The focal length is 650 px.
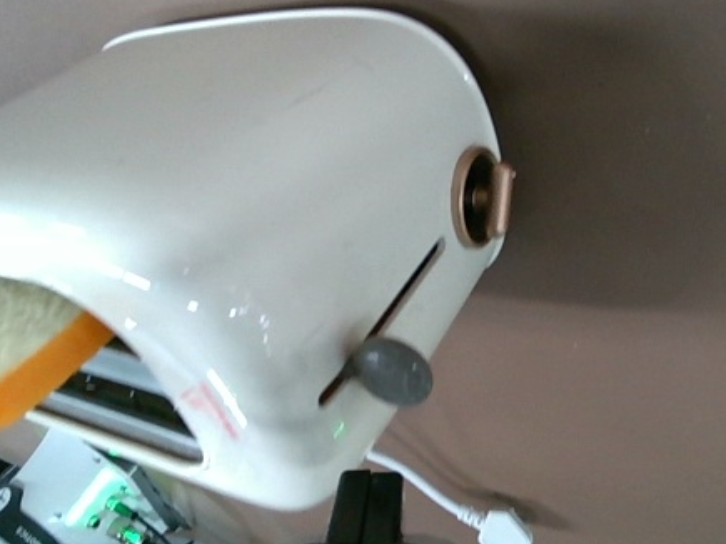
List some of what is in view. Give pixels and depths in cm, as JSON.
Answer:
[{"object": "brown dial", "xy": [481, 196], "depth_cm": 24.2}, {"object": "grey round toaster button", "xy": [391, 371], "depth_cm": 17.9}]

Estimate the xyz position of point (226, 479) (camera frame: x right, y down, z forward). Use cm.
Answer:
(-4.6, 7.1, 22.3)

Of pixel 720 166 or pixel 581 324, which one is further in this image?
pixel 581 324

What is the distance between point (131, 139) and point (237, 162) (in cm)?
4.2

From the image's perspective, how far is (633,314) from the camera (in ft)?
0.974

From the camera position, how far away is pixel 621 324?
0.304 metres

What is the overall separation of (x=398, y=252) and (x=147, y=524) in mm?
831

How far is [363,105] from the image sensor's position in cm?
21.1

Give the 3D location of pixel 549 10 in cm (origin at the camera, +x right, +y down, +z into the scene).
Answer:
(6.8, -9.6, 22.9)

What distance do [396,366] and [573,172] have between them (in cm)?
13.7

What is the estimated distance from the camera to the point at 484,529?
0.448 meters

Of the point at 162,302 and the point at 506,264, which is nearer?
the point at 162,302

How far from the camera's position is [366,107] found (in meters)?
0.212

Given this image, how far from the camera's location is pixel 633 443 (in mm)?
353

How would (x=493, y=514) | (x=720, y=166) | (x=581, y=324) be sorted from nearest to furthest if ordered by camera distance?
(x=720, y=166) < (x=581, y=324) < (x=493, y=514)

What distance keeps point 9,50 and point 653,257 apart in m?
0.397

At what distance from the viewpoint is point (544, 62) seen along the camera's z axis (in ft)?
0.795

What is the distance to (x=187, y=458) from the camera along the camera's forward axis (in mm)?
242
